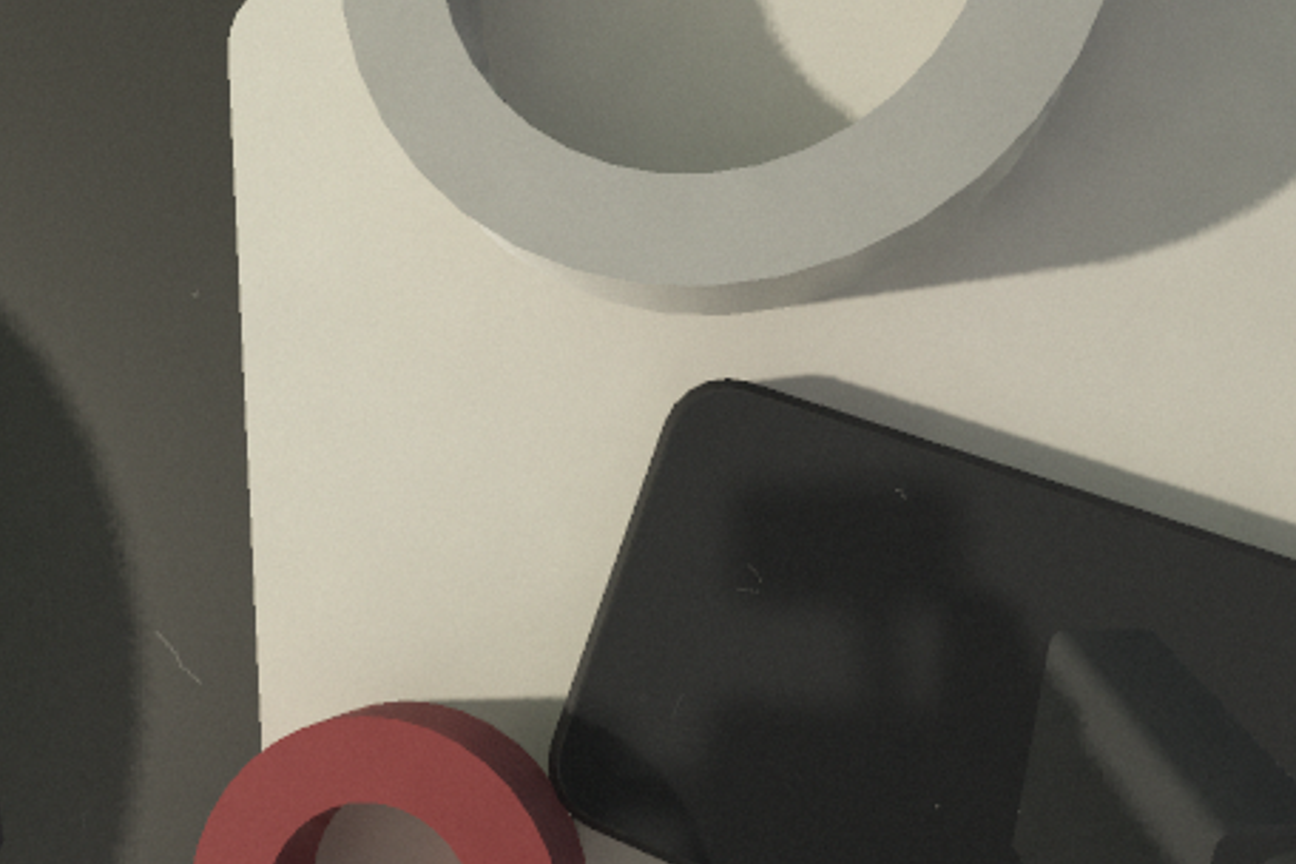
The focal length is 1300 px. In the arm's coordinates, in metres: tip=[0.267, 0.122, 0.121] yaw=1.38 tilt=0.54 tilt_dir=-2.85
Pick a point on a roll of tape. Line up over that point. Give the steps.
Roll of tape: pixel (407, 771)
Spot straight below the gripper: (620, 671)
Offset right in the picture ~ -0.028 m
Offset up in the picture ~ -0.014 m
Picture right, in the arm's axes = (cos(yaw), sin(yaw)) = (cos(1.38), sin(1.38)) = (0.190, 0.982)
Picture up, in the arm's axes = (-sin(yaw), cos(yaw)) = (-0.982, 0.190)
Move = offset right * picture right + offset up * picture up = -0.028 * (0.190, 0.982) + (-0.014) * (-0.982, 0.190) = (0.008, -0.030) m
Goal = tip + move = (0.267, 0.122) + (0.008, -0.030) = (0.275, 0.092) m
Distance to move = sqrt(0.008**2 + (-0.030)**2) = 0.031 m
Lined up before moving (within 0.02 m)? 0.031 >= 0.02, so no
